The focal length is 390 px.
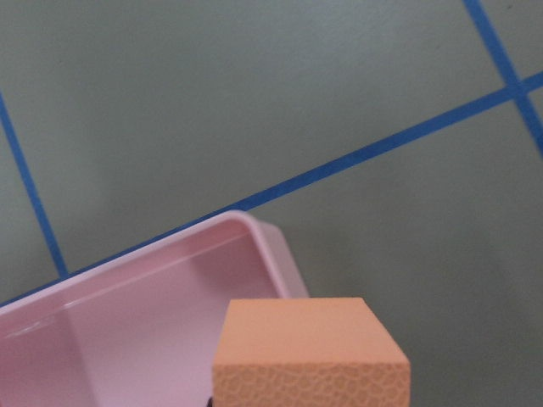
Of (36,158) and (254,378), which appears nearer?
(254,378)

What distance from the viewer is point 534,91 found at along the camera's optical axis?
27.0 cm

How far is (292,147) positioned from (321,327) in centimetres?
19.6

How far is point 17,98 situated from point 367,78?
315 millimetres

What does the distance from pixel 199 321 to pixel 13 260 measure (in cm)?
19.0

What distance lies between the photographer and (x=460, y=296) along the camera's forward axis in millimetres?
279

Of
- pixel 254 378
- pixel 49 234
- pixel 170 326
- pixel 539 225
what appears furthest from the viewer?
pixel 49 234

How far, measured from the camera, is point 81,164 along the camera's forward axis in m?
0.346

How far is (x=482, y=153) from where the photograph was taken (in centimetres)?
27.7

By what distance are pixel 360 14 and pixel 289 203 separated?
15.2 cm

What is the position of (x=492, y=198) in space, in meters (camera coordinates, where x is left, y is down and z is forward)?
(-0.155, -0.002, 0.275)

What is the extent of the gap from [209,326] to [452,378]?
0.607ft

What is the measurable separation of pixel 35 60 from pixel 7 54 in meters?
0.032

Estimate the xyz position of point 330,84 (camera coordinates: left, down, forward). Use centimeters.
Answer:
(-4.5, -9.0, 30.0)

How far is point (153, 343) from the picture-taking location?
0.326 m

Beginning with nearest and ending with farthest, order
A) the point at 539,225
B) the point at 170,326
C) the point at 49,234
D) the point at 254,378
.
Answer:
the point at 254,378 < the point at 539,225 < the point at 170,326 < the point at 49,234

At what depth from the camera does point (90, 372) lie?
33.8cm

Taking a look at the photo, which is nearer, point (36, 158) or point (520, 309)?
point (520, 309)

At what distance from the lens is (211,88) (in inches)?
12.60

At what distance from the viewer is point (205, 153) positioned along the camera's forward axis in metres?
0.321

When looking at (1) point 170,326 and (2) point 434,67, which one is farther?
(1) point 170,326

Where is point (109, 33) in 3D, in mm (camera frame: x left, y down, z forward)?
(142, -147, 341)

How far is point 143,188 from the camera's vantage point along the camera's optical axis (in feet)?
1.091
